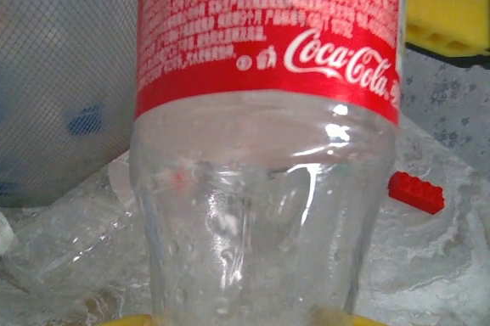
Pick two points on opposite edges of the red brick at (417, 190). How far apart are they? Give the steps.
Physical size ≈ 3.3 cm
Edges: (411, 205), (422, 181)
Size in the image = √((422 - 411)² + (205 - 181)²) = 26 px
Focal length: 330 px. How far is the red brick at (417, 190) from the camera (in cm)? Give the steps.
Depth = focal length × physical size / size in the image = 330 × 3.3 / 26 = 41.9 cm
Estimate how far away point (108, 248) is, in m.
0.287
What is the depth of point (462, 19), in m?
0.157
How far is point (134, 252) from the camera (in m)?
0.291
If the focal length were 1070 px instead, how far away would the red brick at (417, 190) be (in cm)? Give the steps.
Depth = focal length × physical size / size in the image = 1070 × 3.3 / 26 = 135.8 cm
